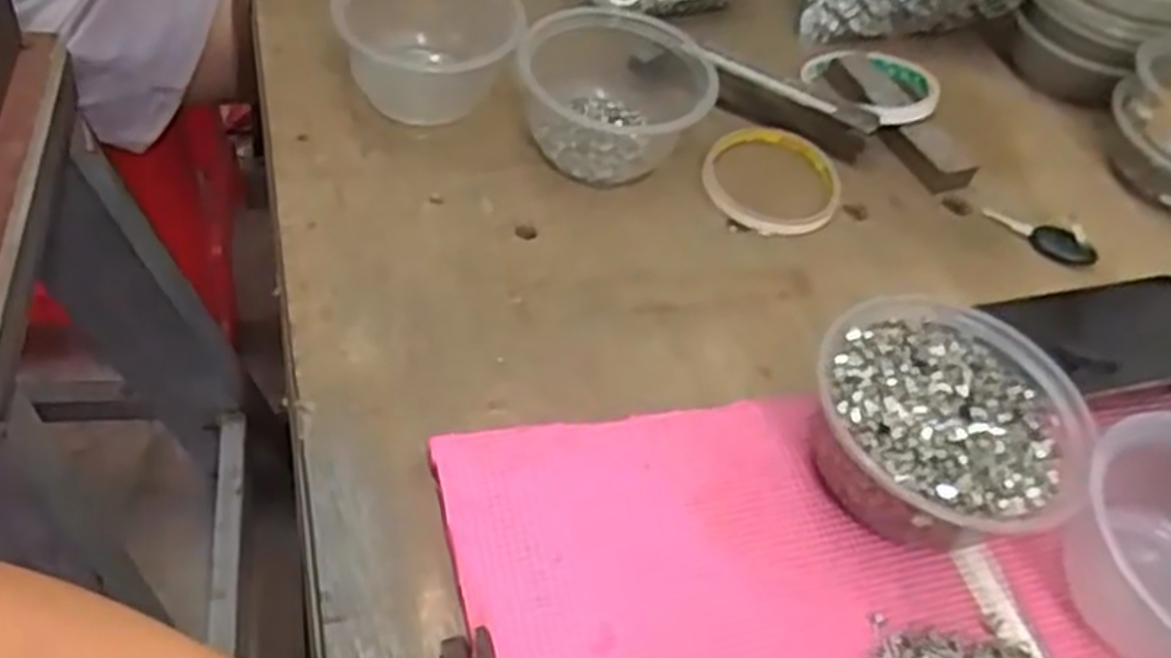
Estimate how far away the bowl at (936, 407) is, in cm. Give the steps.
Edge pixels: (810, 431), (1097, 431)
True size ≈ 13.1 cm
Size in pixels = 1097 - 810 = 287 px
Focal length ≈ 1000 px
Distance from the camera = focal length × true size / size in pixels = 1000 × 13.1 / 287 = 45.6 cm
